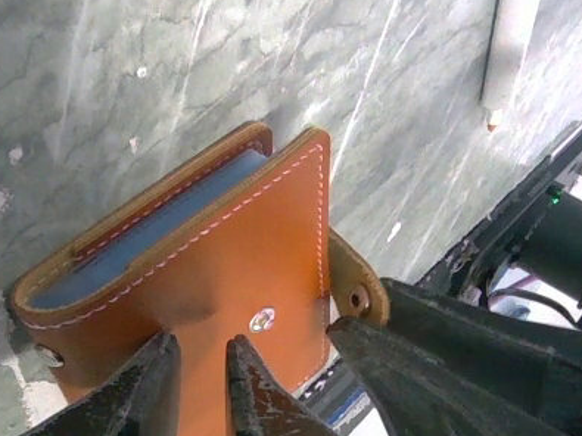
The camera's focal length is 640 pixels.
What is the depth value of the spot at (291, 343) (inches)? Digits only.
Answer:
7.6
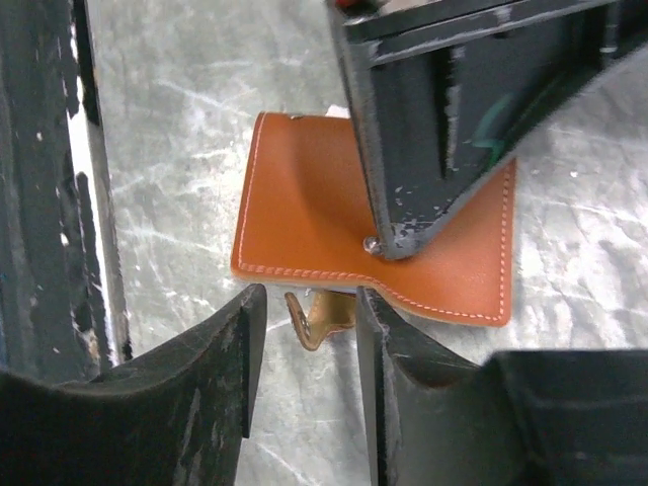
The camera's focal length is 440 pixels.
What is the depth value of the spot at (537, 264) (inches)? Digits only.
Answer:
7.0
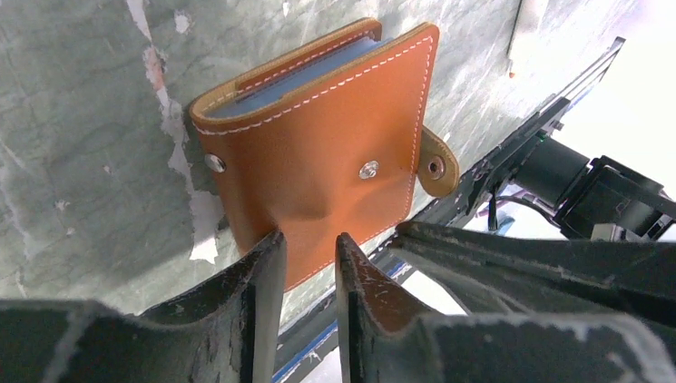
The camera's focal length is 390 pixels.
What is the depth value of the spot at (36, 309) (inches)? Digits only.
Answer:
1.3
